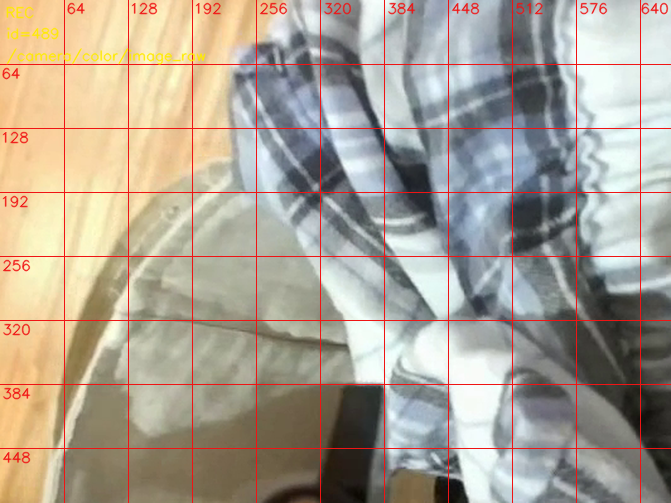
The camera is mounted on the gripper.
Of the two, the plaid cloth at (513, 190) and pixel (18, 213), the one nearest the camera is the plaid cloth at (513, 190).
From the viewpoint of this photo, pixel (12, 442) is 1.892 metres away.
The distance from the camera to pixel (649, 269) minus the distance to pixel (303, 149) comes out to -0.050 metres.
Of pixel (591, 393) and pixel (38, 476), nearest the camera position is pixel (591, 393).
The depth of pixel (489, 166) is 0.207 metres.
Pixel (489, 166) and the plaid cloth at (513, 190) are 0.008 metres apart.
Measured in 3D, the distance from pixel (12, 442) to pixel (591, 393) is 1.865 metres.
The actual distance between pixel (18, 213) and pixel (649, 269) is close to 1.853 metres.
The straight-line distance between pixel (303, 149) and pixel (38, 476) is 1.742 metres.
